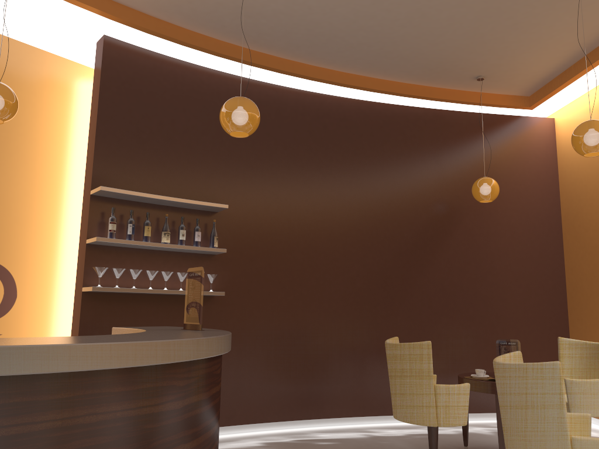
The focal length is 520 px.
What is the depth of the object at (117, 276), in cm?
461.4
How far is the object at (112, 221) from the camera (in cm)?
463.0
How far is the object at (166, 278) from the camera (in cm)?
488.8
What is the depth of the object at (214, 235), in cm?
521.7
